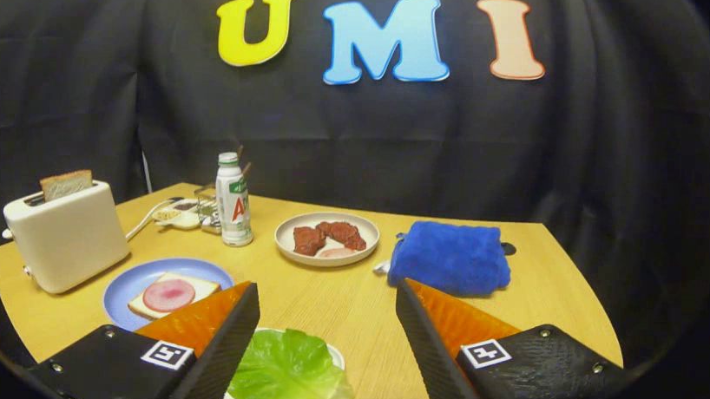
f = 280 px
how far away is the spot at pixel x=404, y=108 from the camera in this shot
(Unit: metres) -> 0.726 m.
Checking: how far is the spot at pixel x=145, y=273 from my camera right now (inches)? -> 14.6 in.
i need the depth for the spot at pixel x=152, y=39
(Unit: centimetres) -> 79.5 cm.
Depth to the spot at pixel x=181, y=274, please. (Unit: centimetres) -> 40.7 cm.
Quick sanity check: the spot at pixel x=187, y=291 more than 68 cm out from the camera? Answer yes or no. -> No.
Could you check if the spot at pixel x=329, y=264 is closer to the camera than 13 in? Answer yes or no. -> No.
